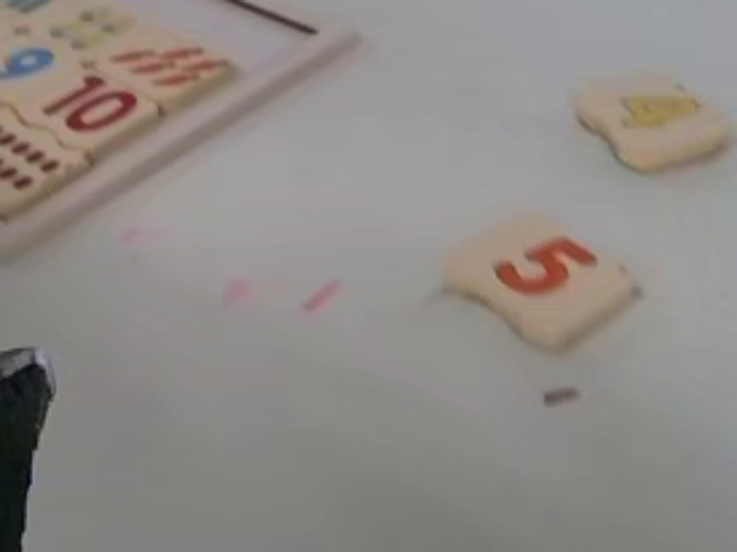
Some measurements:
Question: Is the camera more than 500 millimeters away from the point at column 384, row 49? Answer yes or no.
Answer: no

Question: Give me the direct distance from the point at column 363, row 226 to the point at column 456, row 414.
Answer: About 62 millimeters, straight-line.

Question: From the camera's viewpoint, is the point at column 132, row 271 closer in than the point at column 456, row 414? Answer yes or no.
Answer: no

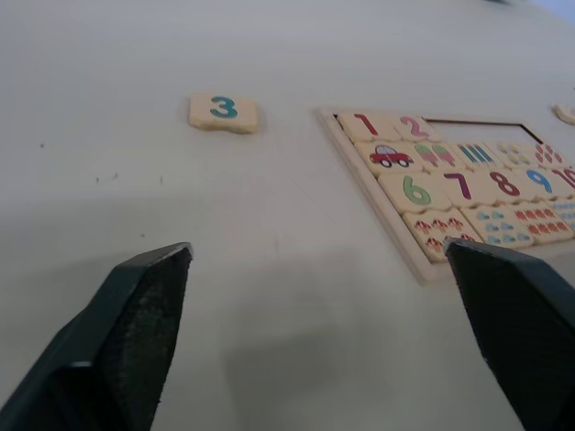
Question: Is the camera more than 50 millimeters away from the point at column 307, row 380? Answer yes or no.
Answer: yes

Question: Give me the direct distance from the point at column 385, row 246 to the point at column 536, row 110.
Answer: About 276 millimeters, straight-line.

Question: From the camera's viewpoint, is the point at column 71, row 253 closer in than the point at column 529, row 171? Answer yes or no.
Answer: yes

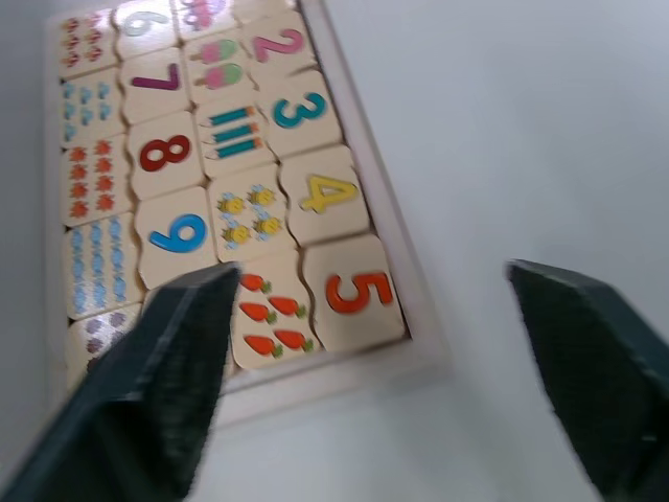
Question: Is the camera more than 200 millimeters away from the point at column 370, row 460? Answer yes or no.
Answer: no

Question: Give me the direct distance from the point at column 112, row 88 to the point at column 62, row 276.
Answer: About 83 millimeters, straight-line.

Question: From the camera's viewpoint, is the point at column 627, row 359 closer in than the point at column 62, row 276? Answer yes or no.
Answer: yes

